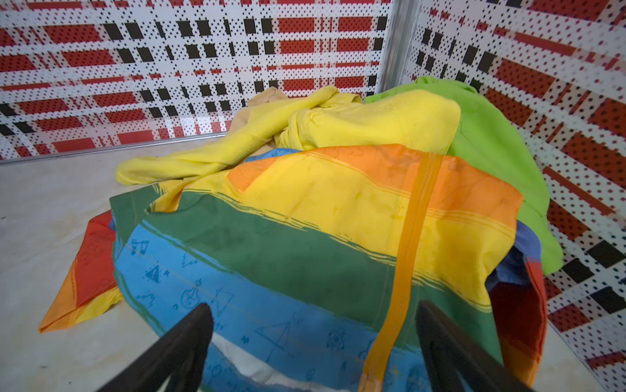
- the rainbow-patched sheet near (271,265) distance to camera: 174 mm
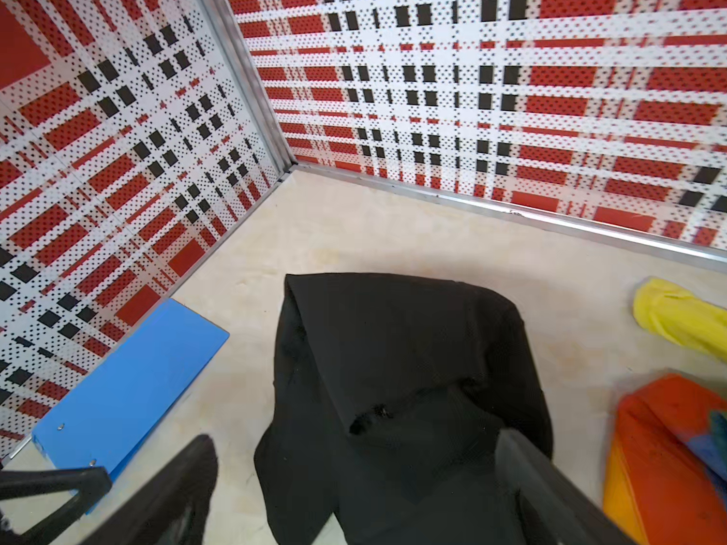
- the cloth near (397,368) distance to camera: 219 mm
